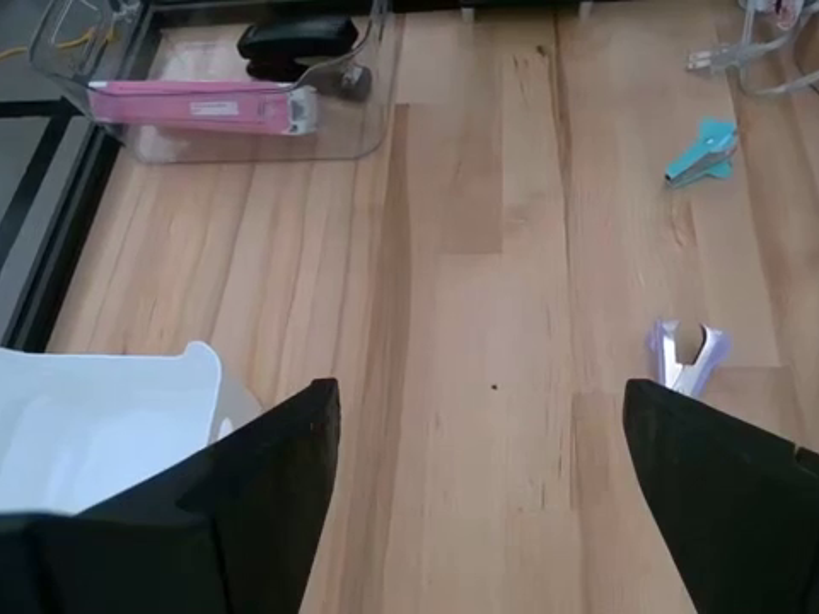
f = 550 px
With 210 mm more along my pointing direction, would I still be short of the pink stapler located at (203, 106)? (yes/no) yes
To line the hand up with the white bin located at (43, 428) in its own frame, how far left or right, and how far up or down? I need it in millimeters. left: 285, down: 150
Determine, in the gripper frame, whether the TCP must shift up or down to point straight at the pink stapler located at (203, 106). up
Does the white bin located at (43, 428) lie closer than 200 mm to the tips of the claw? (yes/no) no
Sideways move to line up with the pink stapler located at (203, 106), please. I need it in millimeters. left: 192
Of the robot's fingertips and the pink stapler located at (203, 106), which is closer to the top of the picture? the pink stapler located at (203, 106)
